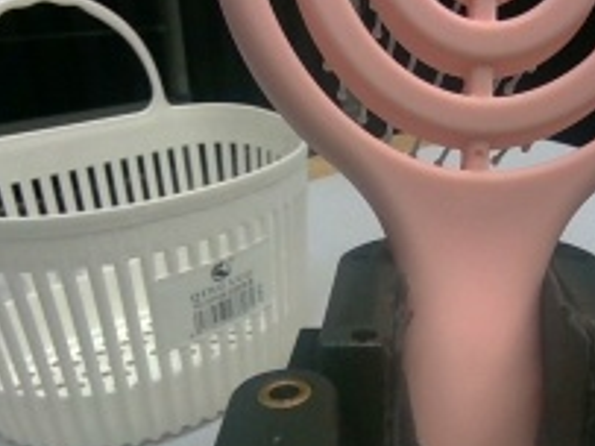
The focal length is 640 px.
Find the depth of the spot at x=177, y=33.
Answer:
From the lens, the spot at x=177, y=33 is about 70.2 in away.
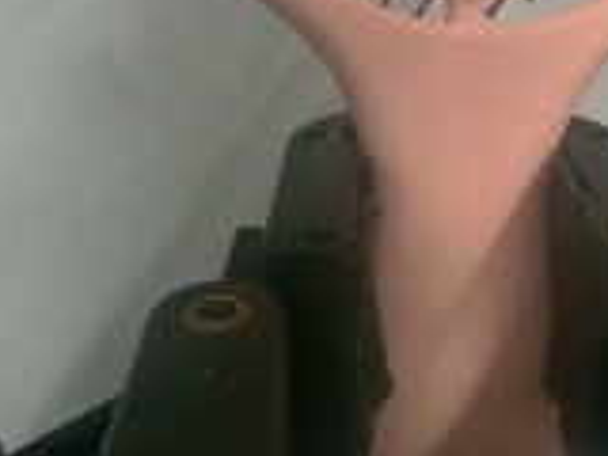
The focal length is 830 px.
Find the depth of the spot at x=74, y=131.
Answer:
From the lens, the spot at x=74, y=131 is about 7.1 in away.
